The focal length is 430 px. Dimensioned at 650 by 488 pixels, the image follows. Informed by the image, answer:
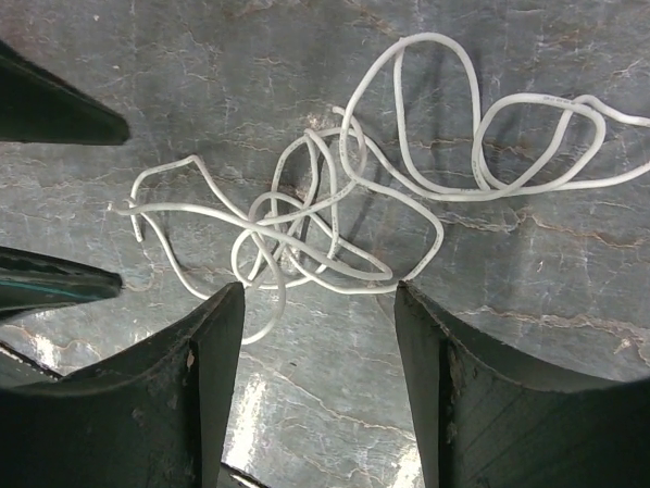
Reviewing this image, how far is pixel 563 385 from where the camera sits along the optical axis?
0.064 meters

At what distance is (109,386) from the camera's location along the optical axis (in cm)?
6.5

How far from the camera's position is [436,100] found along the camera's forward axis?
17.0cm

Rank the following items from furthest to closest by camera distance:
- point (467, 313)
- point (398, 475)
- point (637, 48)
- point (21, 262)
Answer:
point (398, 475) → point (467, 313) → point (637, 48) → point (21, 262)

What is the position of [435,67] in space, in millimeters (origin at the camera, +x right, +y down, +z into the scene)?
(44, -70, 168)

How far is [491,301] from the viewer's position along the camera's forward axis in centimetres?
17.9

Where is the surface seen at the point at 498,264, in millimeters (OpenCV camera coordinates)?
(72, 9, 176)

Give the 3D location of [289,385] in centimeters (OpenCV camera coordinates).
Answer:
(-1.8, 7.3, 22.0)

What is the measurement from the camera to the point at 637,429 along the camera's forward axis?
0.040 m

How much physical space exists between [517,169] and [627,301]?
0.218ft

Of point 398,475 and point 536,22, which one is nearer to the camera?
point 536,22

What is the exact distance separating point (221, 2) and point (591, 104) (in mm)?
160

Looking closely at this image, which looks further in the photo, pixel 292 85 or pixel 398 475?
pixel 398 475

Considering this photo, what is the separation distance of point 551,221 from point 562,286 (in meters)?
0.027

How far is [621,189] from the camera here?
15.6 centimetres

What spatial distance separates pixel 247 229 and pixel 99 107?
81mm

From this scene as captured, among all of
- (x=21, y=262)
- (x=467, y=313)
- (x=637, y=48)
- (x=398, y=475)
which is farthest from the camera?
(x=398, y=475)

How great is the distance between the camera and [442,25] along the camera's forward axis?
0.537 feet

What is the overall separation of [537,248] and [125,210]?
0.204 meters

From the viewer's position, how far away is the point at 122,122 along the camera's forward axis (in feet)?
0.560

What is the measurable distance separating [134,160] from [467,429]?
0.207 meters

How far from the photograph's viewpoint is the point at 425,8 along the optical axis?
0.164m

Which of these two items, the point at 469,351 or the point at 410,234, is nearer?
the point at 469,351
